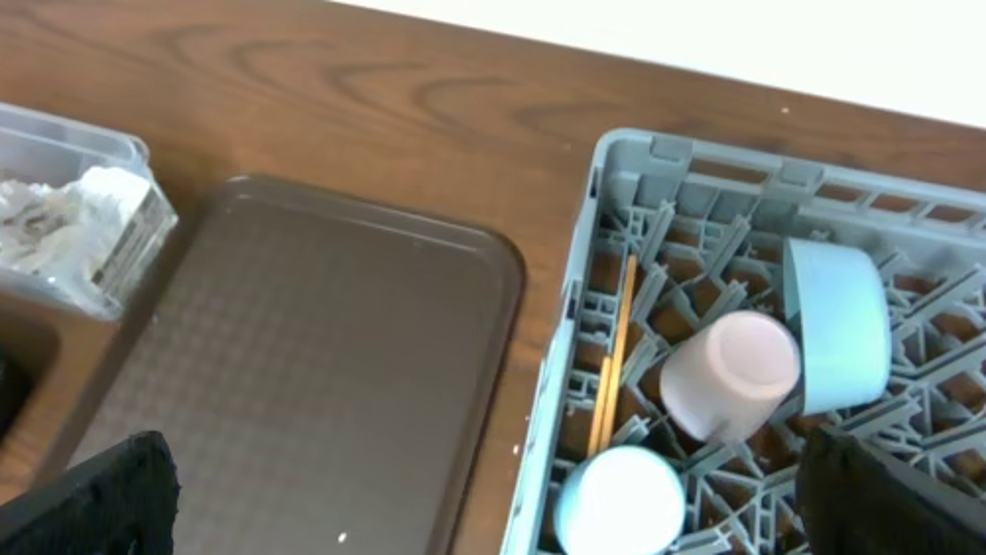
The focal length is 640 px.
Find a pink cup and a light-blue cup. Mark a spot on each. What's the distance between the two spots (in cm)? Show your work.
Pink cup: pixel (733, 370), depth ≈ 37.9 cm
Light-blue cup: pixel (833, 284), depth ≈ 38.2 cm
Difference across the image ≈ 8.0 cm
Depth difference = 38.2 - 37.9 = 0.3 cm
Straight-line distance = √(difference across the image² + depth difference²) = √(8.0² + 0.3²) = 8.0 cm
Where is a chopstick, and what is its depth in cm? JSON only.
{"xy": [609, 372], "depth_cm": 46.8}
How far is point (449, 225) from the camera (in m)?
0.547
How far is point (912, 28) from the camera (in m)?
0.527
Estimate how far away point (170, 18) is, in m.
0.697
